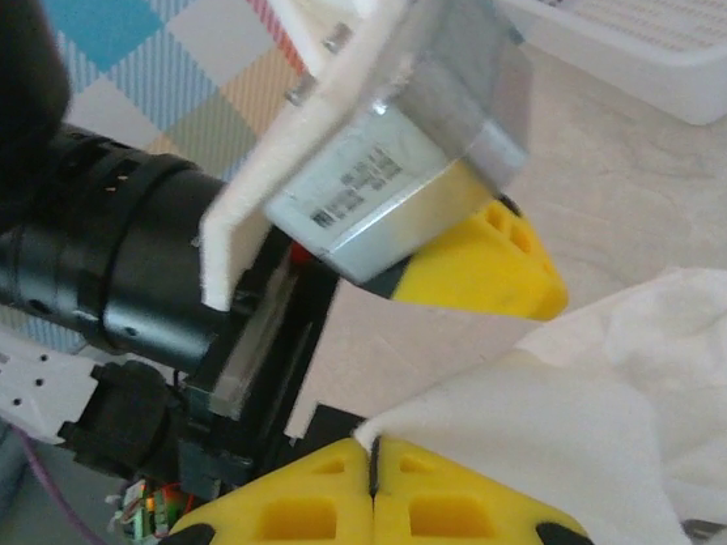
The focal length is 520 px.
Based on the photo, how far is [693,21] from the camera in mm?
512

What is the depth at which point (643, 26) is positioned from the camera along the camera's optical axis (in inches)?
21.36

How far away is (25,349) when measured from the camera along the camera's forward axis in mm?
375

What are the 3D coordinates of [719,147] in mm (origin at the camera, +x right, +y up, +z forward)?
(297, 105, 423)

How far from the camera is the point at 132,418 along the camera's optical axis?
41.1 cm

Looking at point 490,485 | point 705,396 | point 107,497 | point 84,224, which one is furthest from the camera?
point 107,497

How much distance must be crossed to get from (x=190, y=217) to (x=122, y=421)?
0.333 m

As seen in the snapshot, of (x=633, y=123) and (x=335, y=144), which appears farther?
(x=633, y=123)

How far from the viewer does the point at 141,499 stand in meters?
0.500

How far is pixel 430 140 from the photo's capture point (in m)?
0.082

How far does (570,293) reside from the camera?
16.31 inches

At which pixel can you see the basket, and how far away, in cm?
[659, 12], 54.3 cm

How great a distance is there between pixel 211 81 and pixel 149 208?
0.523 metres

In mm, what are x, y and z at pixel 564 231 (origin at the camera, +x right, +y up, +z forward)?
(177, 36, 452)

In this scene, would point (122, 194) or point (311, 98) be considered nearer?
point (311, 98)

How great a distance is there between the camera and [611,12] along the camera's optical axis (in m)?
0.583

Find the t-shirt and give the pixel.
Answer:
[607,391]

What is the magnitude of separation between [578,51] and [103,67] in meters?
0.496

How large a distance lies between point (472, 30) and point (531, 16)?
507 mm
